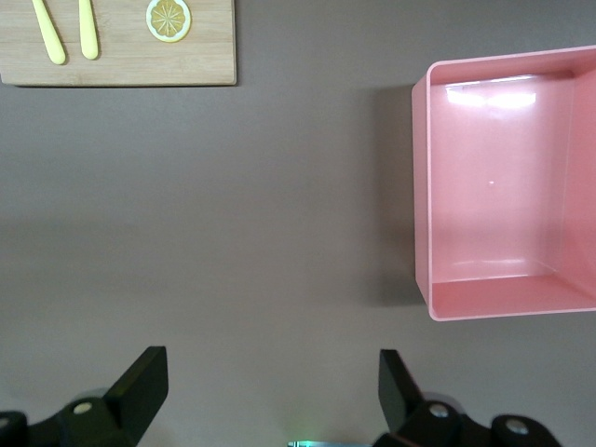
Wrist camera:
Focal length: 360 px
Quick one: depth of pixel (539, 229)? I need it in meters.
About 0.538 metres
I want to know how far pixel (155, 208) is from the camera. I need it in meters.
About 0.547 metres
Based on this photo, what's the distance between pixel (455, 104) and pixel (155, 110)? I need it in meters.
About 0.428 metres
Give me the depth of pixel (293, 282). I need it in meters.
About 0.566 metres
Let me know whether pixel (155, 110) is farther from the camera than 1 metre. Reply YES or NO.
NO
